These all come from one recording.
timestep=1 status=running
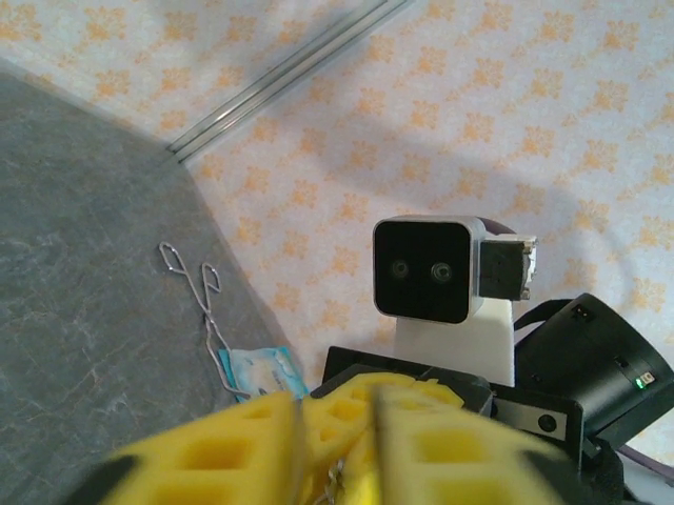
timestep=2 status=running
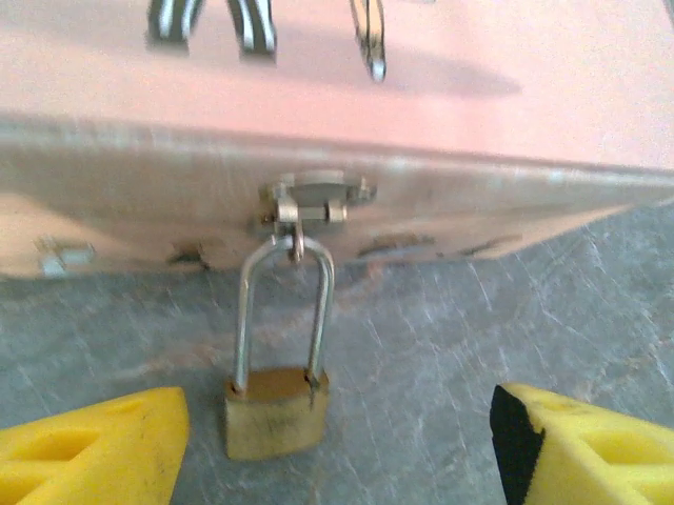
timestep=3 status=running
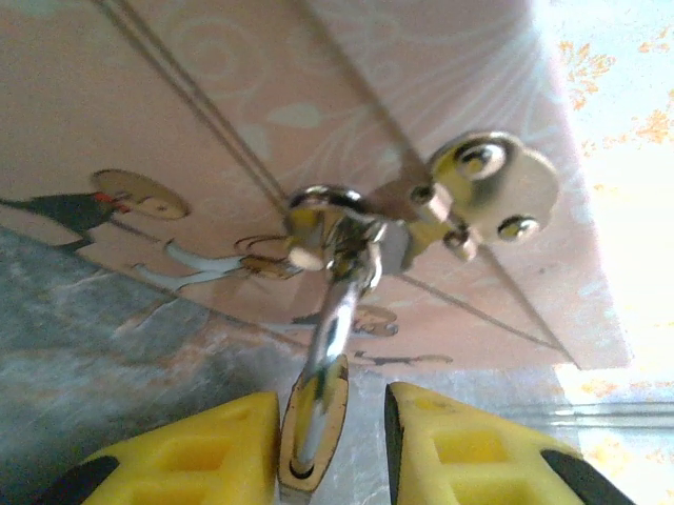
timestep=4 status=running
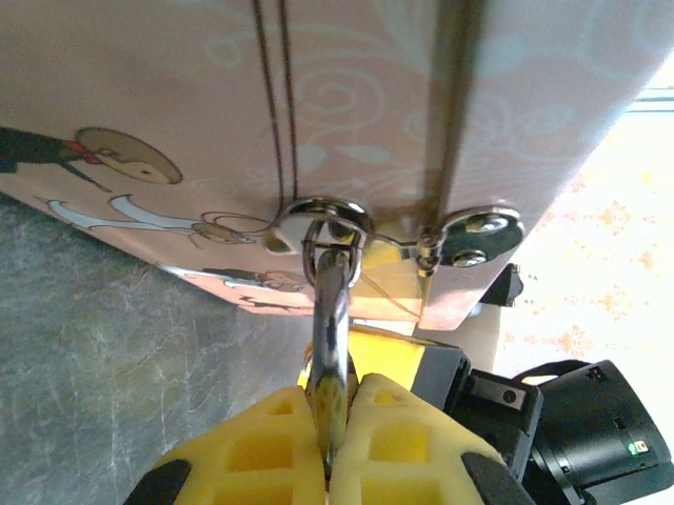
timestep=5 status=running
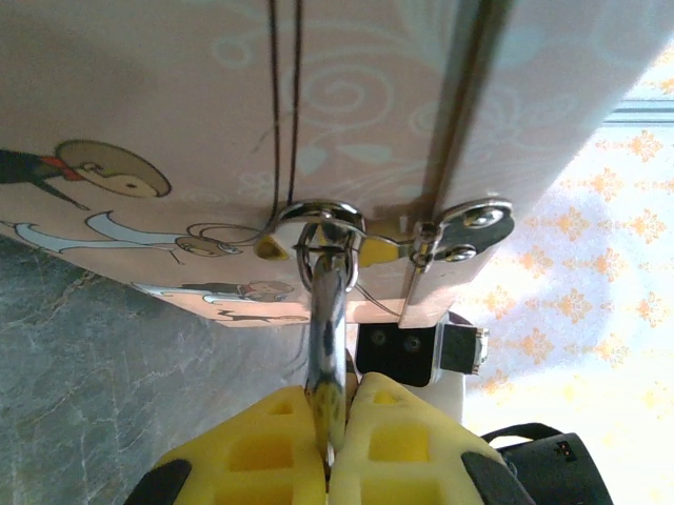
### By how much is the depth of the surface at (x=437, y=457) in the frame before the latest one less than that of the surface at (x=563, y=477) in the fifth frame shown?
15.4 centimeters

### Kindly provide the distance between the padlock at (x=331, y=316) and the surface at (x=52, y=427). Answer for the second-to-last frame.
7.0 centimeters

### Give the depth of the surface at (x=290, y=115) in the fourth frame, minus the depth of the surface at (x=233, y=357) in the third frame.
-5.7 centimeters

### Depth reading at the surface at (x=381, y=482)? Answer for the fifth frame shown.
5.7 centimeters

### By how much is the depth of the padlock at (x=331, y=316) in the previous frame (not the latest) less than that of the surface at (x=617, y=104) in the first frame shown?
55.3 centimeters

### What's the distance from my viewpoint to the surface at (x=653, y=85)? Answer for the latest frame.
65.8 centimeters

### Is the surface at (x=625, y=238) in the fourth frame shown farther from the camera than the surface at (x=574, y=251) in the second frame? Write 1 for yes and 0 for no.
1

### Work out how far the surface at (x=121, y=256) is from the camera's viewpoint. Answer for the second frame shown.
11.4 centimeters

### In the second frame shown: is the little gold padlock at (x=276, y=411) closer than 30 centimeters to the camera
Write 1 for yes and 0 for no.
1

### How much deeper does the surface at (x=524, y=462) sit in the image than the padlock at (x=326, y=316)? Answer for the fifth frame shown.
16.3 centimeters

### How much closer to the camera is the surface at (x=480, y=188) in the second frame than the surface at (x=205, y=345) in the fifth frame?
10.2 centimeters

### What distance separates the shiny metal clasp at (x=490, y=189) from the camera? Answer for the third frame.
5.0 centimeters

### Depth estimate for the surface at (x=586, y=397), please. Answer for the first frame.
19.6 centimeters

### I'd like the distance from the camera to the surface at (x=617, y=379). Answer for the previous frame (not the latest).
22.0 centimeters

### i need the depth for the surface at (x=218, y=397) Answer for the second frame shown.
13.3 centimeters

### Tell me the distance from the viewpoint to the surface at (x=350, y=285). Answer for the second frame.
15.9 centimeters

